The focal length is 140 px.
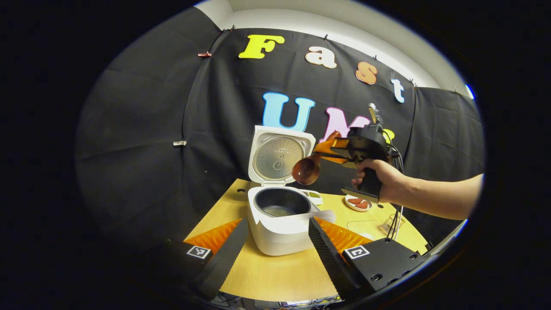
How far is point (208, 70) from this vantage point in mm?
684

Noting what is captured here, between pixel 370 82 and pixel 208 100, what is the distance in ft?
3.90

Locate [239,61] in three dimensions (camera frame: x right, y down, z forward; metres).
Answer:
(-0.250, -0.738, 0.691)

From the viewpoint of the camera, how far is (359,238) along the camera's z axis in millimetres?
80

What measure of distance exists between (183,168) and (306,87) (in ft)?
3.44

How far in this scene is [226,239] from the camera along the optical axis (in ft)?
0.30

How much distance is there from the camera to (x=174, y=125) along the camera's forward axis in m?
0.66

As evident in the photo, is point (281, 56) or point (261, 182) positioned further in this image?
point (281, 56)

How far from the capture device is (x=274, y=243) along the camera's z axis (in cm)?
29.6

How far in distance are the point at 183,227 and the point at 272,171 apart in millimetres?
981

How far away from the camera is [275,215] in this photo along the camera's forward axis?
51.6 centimetres

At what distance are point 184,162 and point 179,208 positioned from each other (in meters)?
0.40

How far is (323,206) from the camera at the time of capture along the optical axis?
0.69m

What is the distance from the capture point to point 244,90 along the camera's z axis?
2.517ft

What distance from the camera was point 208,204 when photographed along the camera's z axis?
3.087 ft

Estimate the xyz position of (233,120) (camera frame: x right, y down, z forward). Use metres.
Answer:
(-0.267, -0.264, 0.817)

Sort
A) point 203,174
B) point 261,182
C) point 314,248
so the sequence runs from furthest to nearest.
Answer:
point 203,174
point 261,182
point 314,248

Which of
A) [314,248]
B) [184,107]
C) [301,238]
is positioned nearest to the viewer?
[301,238]

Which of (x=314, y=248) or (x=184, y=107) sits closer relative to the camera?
(x=314, y=248)

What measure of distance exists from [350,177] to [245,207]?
77.3 cm

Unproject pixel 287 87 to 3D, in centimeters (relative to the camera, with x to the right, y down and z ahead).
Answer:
(7.1, -50.4, 77.1)

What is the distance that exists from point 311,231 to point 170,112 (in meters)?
0.89

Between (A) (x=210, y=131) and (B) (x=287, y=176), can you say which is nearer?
(B) (x=287, y=176)
